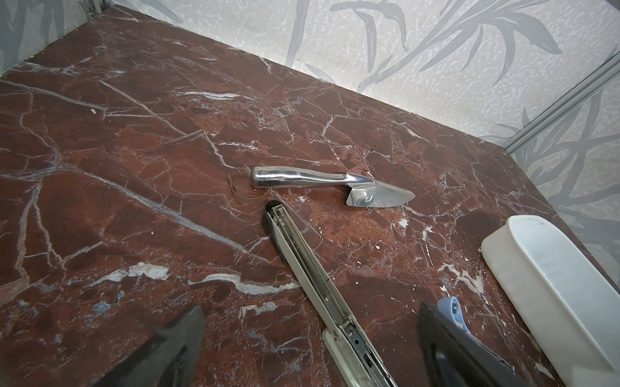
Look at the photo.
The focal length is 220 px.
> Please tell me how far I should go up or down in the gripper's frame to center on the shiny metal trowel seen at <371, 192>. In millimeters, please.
65 down
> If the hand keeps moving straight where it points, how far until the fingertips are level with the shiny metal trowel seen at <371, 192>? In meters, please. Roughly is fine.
0.24
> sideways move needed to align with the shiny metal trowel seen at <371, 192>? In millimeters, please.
101 to the right
